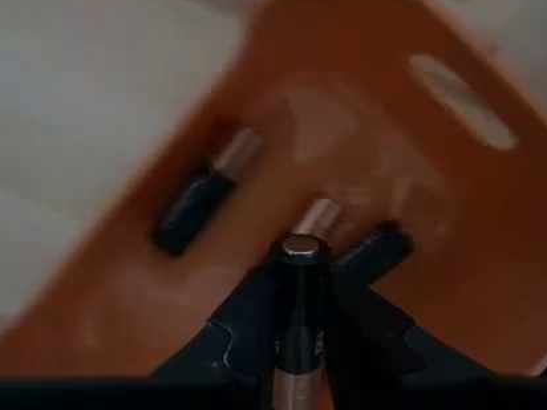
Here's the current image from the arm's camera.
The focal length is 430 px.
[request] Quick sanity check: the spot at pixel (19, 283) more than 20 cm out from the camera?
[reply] nope
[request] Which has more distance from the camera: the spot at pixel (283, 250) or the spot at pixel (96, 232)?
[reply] the spot at pixel (96, 232)
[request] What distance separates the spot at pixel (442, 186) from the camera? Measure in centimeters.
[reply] 15.5 cm
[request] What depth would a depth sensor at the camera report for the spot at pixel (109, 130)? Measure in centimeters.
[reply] 14.8 cm
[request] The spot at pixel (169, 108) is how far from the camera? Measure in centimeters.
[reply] 14.7 cm
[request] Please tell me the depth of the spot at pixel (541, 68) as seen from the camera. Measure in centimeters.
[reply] 14.9 cm
